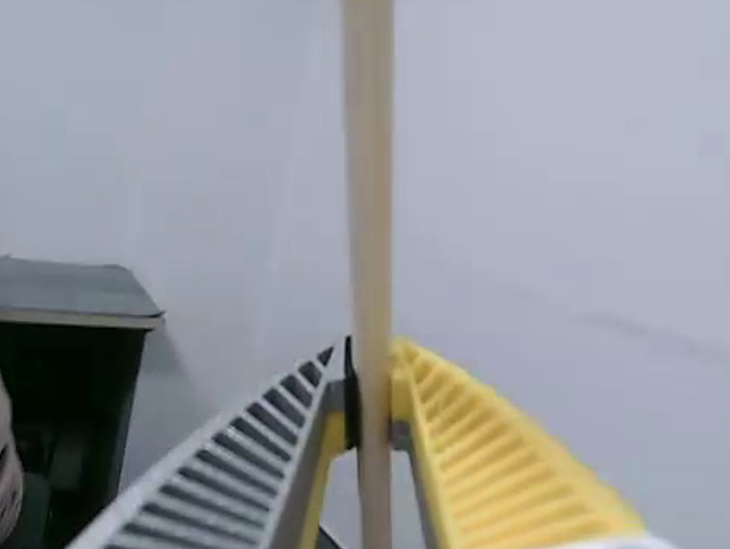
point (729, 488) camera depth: 60.8 centimeters
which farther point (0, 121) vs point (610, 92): point (0, 121)
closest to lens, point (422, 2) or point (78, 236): point (422, 2)
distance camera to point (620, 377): 69.5 centimeters
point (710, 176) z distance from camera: 62.5 centimeters
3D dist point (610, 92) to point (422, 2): 36.5 centimeters
